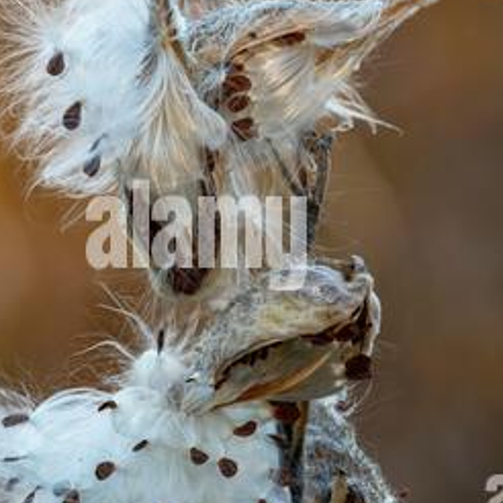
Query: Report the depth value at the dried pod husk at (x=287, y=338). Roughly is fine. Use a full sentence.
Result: The dried pod husk at (x=287, y=338) appears at a camera distance of 67 cm.
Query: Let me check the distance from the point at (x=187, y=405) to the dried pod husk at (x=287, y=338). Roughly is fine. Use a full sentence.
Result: Taking depth into account, the point at (x=187, y=405) and the dried pod husk at (x=287, y=338) are 5 cm apart.
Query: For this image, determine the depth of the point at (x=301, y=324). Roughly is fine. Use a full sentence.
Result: The range from the camera to the point at (x=301, y=324) is 67 cm.
